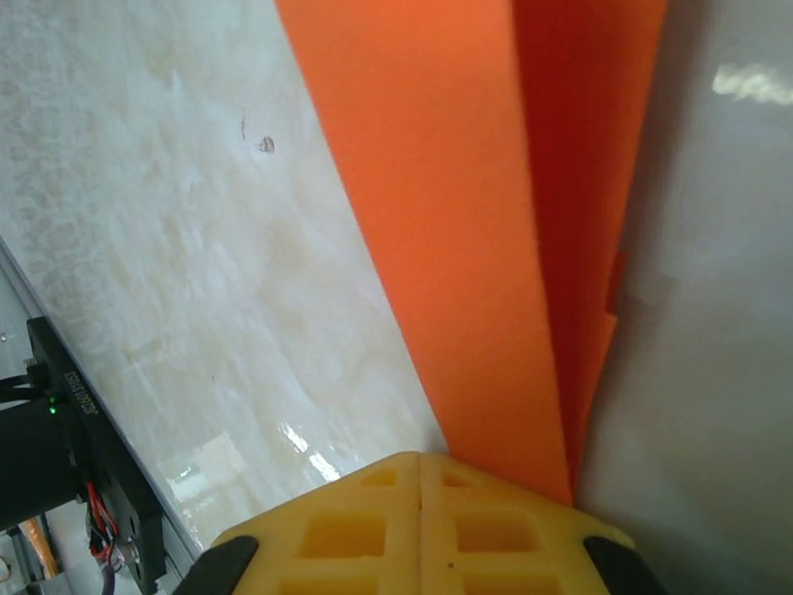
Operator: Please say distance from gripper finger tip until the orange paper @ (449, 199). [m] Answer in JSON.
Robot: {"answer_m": 0.054}
